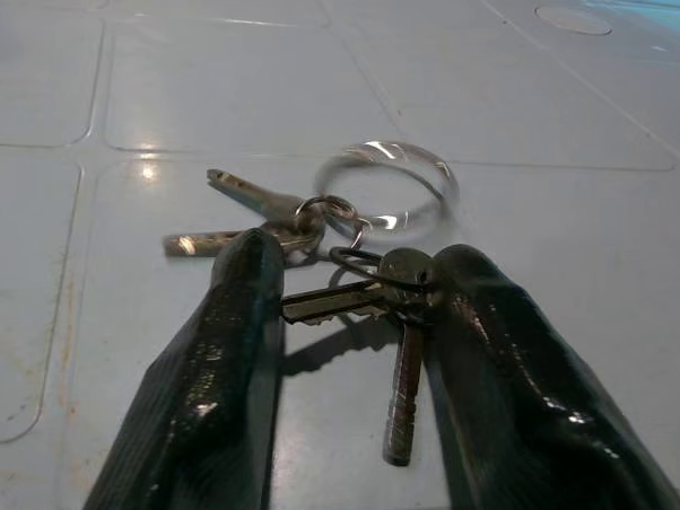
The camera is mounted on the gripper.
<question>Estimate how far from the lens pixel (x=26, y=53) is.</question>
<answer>18.3 centimetres</answer>
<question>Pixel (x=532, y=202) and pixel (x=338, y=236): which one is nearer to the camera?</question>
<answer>Pixel (x=338, y=236)</answer>
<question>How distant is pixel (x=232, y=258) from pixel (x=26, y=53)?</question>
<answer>15.7 centimetres</answer>
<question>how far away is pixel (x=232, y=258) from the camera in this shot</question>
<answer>10.0 centimetres</answer>
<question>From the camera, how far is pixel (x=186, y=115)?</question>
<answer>16.4 centimetres</answer>
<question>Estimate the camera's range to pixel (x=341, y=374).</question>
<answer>10.1 centimetres</answer>
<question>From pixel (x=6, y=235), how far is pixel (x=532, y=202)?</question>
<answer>15.3 centimetres</answer>
